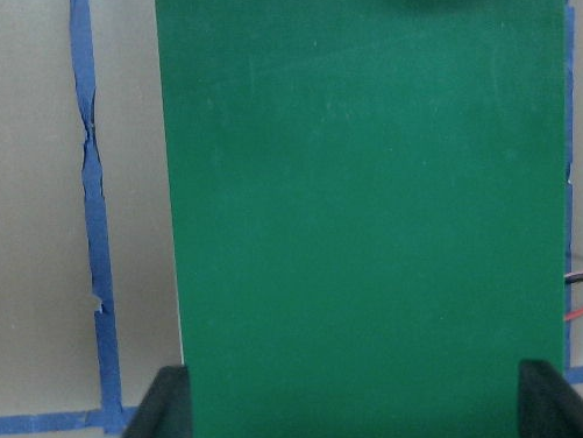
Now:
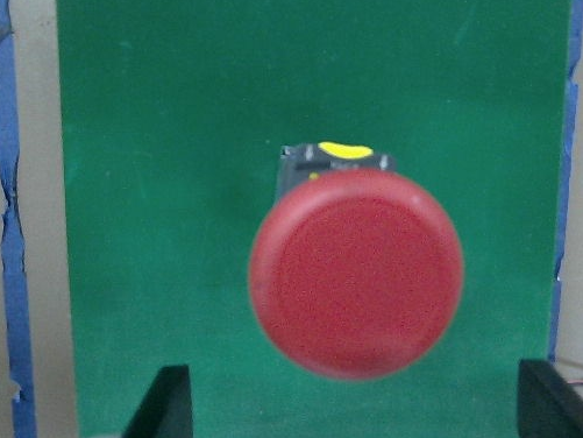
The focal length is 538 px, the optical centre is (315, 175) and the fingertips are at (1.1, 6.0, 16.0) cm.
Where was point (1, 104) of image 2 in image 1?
[79, 47]
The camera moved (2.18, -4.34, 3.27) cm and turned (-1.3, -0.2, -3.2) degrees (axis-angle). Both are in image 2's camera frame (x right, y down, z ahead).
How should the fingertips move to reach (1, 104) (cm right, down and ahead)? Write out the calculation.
Match in image 1: (79, 47)
Lens distortion: small
Corrected for the turn = (79, 47) rotated by (1.3, 0.2, 3.2) degrees = (88, 21)
Disparity in x = 88 - 1 = 87 px
Pixels from centre = 88 - 315 = -227 px
Depth = (focal length * move right - pixels from centre * move ahead) / disparity = (538 * 2.18 - (-227) * 3.27) / 87 = (1172.84 - (-742.29)) / 87 = 1915.13 / 87 = 22.0 cm
Right of the camera = (x - centre x) * depth / focal length = (1 - 315) * 22.0 / 538 = -12.8 cm
Down from the camera = (y - centre y) * depth / focal length = (104 - 175) * 22.0 / 538 = -2.9 cm
Offset = (right, down, depth) - fingertips = (-12.8, -2.9, 22.0) - (1.1, 6.0, 16.0) = (-13.9, -8.9, 6.0) cm
Between the fingers? no
